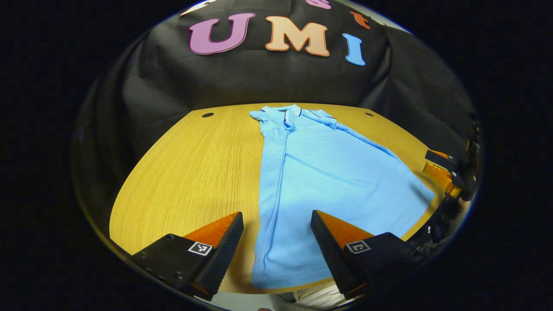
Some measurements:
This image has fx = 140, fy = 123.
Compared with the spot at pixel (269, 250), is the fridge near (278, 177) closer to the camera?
The camera can't see the fridge from here.
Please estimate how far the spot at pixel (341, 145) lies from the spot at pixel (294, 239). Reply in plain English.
My estimate is 0.274 meters.
